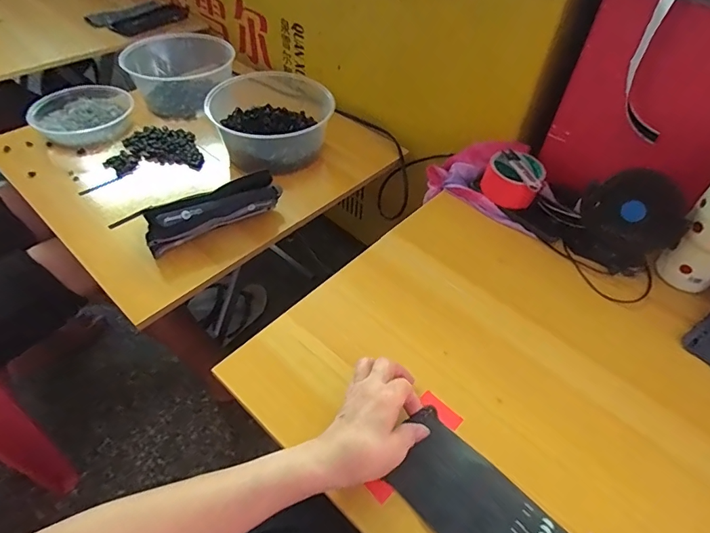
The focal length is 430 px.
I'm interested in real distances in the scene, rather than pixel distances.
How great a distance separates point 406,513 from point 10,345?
2.242 ft

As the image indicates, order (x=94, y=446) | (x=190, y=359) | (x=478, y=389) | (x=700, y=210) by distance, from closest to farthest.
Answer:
(x=478, y=389) < (x=700, y=210) < (x=94, y=446) < (x=190, y=359)

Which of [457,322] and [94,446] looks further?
[94,446]

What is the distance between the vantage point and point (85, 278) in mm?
833

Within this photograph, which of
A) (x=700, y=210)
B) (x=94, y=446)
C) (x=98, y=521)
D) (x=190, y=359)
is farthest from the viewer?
(x=190, y=359)

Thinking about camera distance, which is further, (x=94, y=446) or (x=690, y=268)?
(x=94, y=446)

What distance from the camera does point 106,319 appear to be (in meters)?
1.216

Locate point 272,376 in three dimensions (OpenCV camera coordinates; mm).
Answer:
(-102, 135, 530)

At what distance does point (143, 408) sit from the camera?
1.029 m

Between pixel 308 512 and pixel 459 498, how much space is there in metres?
0.153

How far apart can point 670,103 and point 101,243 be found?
93.6cm

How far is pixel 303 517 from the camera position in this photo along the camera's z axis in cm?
44.0

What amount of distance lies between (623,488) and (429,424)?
20.5cm

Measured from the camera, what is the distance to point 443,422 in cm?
46.0

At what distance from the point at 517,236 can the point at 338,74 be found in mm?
597

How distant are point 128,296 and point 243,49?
30.17 inches

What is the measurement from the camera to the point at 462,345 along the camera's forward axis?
20.04 inches

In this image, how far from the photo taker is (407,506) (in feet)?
1.332

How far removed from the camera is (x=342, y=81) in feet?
3.315

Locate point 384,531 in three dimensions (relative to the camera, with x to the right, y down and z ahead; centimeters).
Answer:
(2.7, 23.8, 38.8)

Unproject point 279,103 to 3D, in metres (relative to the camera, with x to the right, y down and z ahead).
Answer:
(-0.165, -0.358, 0.938)

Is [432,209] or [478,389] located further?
[432,209]

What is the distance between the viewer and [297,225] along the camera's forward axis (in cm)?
74.1
